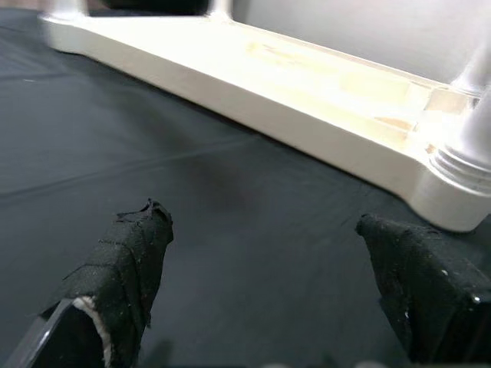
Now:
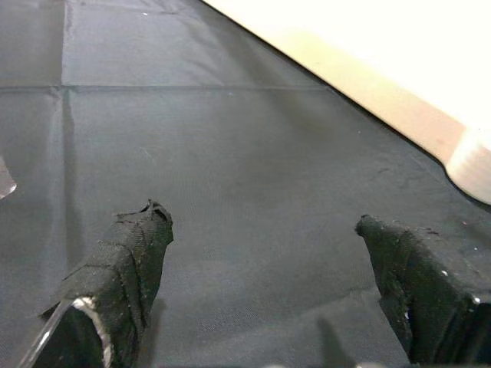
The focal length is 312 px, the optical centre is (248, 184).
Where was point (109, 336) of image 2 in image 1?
on the gripper
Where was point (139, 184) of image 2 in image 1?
hidden
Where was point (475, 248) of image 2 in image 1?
hidden
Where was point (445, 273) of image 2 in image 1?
on the gripper
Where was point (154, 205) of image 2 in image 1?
on the gripper
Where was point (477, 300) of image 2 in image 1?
on the gripper
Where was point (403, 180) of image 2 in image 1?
hidden
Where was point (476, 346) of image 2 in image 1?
on the gripper
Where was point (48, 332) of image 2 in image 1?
on the gripper
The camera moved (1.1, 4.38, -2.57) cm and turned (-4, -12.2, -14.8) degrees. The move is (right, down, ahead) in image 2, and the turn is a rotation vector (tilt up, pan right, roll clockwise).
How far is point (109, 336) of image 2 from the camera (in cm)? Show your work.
Same point in image 1: it moves with the camera, so can't triangulate
Depth by eye ≈ 6.4 cm
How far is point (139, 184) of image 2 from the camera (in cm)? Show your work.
Same point in image 1: hidden, so can't triangulate
Depth by eye ≈ 17.0 cm
